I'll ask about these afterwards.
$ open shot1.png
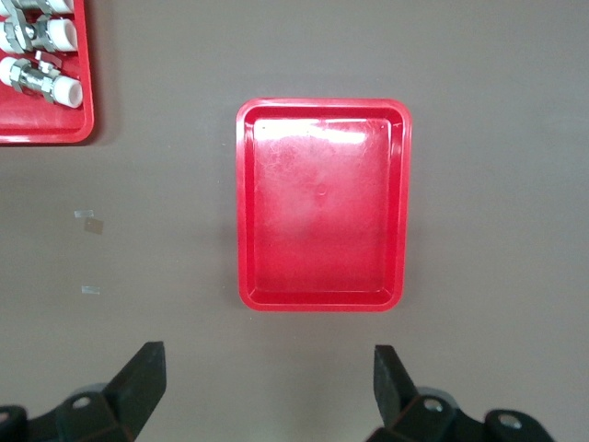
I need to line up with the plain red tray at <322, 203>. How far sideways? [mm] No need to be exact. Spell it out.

Fifty-six millimetres to the right.

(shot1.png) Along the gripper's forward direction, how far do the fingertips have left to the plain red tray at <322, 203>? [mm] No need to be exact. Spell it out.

Four hundred twenty-two millimetres.

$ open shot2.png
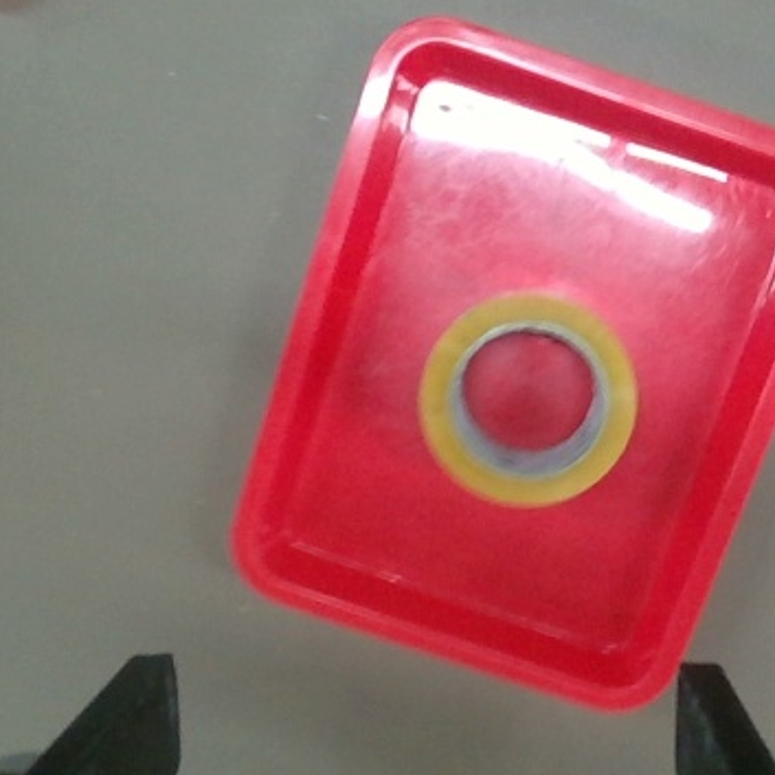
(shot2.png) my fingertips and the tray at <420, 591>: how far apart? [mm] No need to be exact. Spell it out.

Three hundred fifty-three millimetres.

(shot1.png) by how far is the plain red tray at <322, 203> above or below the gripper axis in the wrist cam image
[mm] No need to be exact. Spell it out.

Forty-three millimetres up.

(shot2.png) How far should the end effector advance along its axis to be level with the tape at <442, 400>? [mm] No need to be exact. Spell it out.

Three hundred seventeen millimetres.

